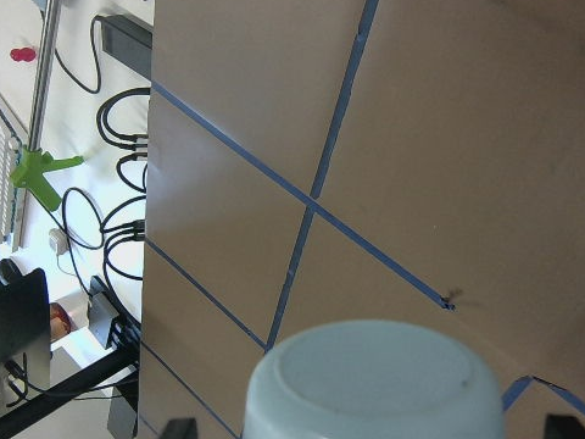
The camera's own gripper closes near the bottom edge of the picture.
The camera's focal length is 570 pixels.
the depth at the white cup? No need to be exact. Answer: 4 inches
